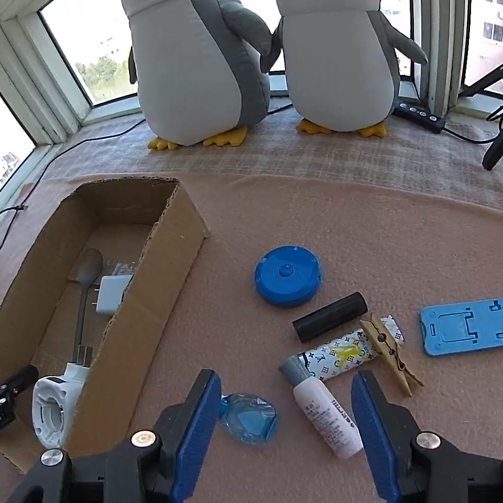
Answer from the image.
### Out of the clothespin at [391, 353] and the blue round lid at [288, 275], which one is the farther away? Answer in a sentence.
Of the two, the clothespin at [391, 353] and the blue round lid at [288, 275], the farther is the blue round lid.

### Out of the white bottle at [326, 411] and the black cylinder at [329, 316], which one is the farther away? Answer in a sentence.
Of the two, the white bottle at [326, 411] and the black cylinder at [329, 316], the farther is the black cylinder.

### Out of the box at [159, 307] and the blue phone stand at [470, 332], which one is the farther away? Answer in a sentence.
Of the two, the box at [159, 307] and the blue phone stand at [470, 332], the farther is the box.

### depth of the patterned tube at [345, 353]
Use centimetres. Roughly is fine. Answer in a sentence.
The patterned tube at [345, 353] lies at roughly 21 cm from the camera.

